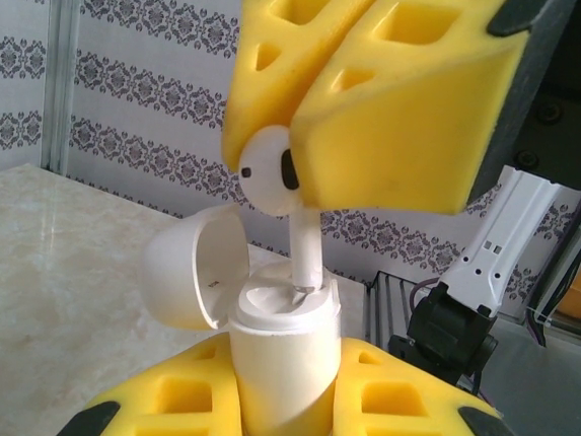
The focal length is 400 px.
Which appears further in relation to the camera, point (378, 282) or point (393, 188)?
point (378, 282)

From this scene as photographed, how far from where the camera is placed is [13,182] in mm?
704

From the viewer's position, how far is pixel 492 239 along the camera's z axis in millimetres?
419

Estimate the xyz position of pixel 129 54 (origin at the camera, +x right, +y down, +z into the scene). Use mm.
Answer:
(-311, -316, 758)

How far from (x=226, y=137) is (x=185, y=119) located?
0.756m

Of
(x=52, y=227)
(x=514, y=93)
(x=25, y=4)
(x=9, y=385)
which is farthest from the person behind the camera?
(x=25, y=4)

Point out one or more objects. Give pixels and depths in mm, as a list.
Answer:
- socket (277,302): 76 mm
- charging case (283,366): 67 mm

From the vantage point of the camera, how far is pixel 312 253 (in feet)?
0.244

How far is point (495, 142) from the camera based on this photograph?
71 millimetres

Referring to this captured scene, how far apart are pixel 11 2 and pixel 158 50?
0.241 m

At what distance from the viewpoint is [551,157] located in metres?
0.112

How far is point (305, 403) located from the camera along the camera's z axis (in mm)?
70

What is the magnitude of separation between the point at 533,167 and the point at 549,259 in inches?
28.50

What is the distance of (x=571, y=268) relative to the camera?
0.692m

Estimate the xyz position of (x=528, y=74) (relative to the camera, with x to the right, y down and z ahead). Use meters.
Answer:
(0.040, -0.024, 0.067)

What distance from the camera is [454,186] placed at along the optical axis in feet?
0.234

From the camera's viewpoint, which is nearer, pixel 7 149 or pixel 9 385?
pixel 9 385

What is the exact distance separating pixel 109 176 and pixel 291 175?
88.1cm
